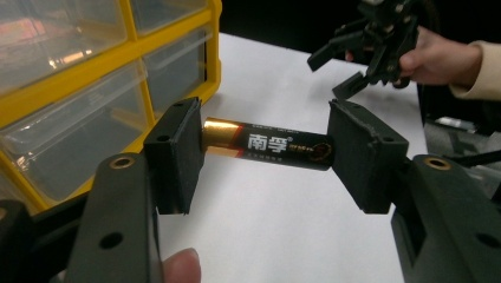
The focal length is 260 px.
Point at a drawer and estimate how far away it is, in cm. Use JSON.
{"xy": [70, 150], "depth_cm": 19.7}
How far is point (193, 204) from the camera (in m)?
0.241
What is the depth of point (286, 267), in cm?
20.6
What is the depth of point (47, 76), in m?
0.164
